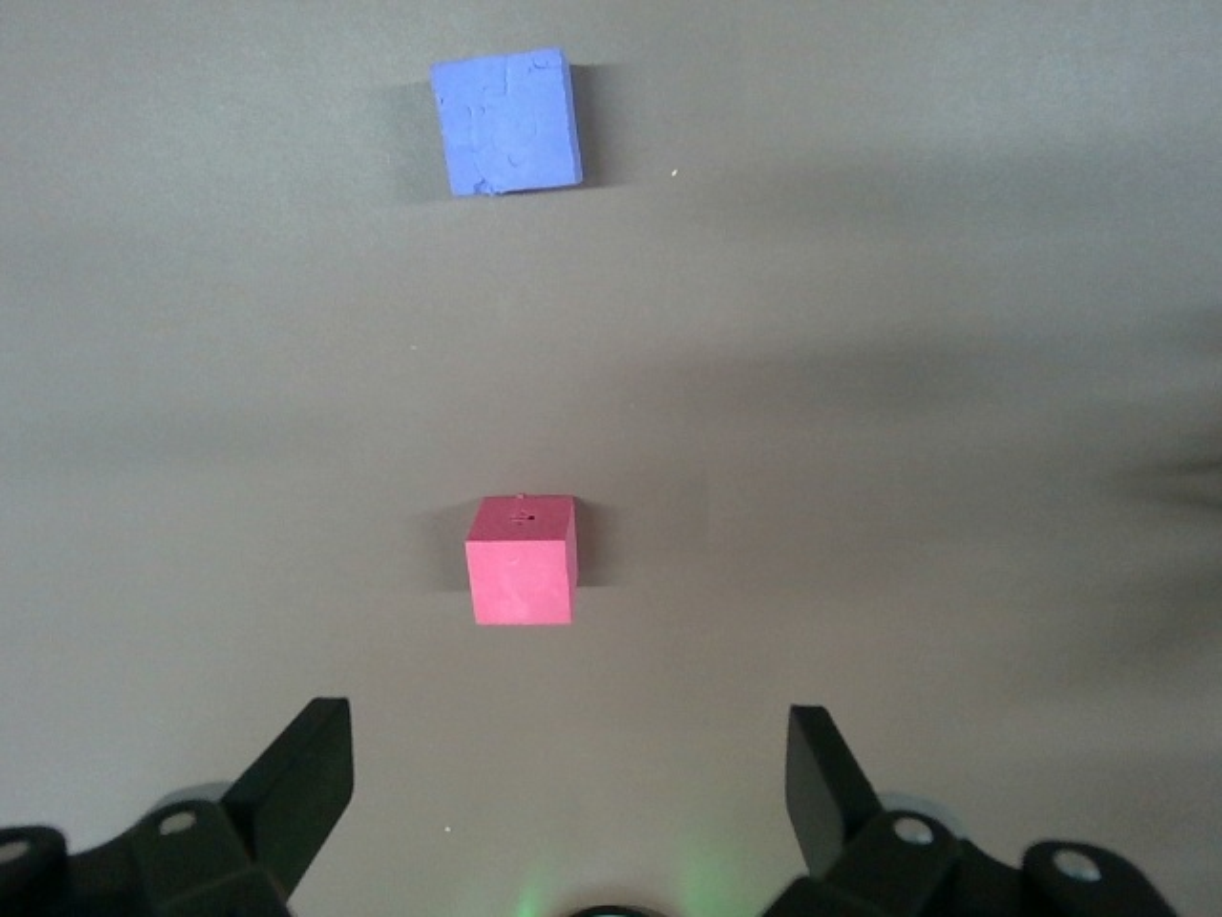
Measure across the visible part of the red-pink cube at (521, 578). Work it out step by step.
Actual span ≈ 8.2 cm
Endpoints: (521, 495), (521, 625)
Span in the image = 625 − 495 = 130 px
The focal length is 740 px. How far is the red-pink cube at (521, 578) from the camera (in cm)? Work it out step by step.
Depth = focal length × actual span ÷ span in the image = 740 × 8.2 ÷ 130 = 46.7 cm
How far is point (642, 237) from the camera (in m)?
0.420
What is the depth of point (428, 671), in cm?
54.4
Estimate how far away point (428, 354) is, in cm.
44.9
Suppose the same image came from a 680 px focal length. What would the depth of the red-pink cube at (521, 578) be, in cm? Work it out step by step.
Depth = focal length × actual span ÷ span in the image = 680 × 8.2 ÷ 130 = 42.9 cm
